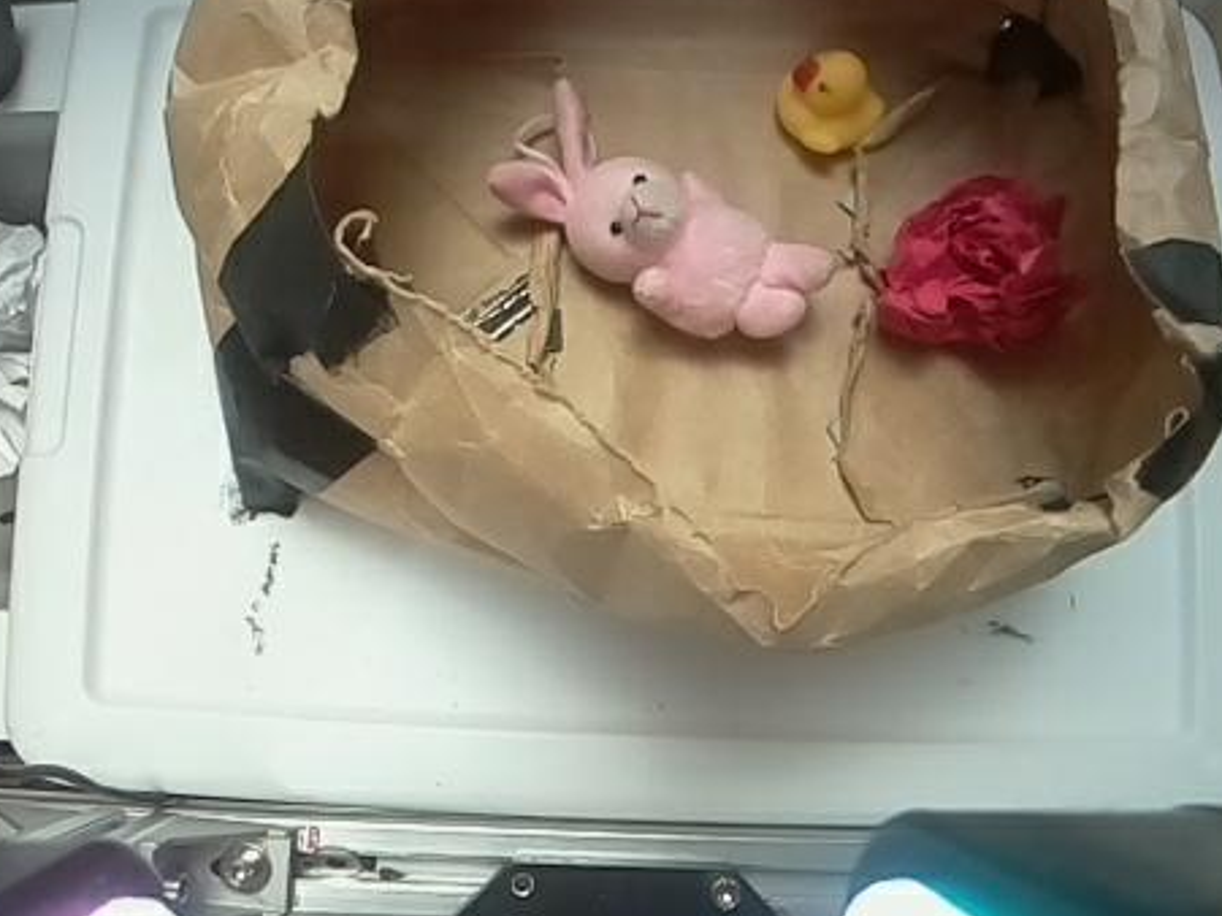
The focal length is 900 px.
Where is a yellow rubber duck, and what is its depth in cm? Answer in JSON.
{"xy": [827, 107], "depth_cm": 27.6}
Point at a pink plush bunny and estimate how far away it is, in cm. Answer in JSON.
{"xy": [646, 229], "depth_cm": 25.8}
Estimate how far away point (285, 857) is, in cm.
27.8
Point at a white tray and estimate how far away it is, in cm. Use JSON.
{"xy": [315, 657], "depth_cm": 28.6}
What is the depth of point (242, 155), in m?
0.176
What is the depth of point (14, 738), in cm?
28.7
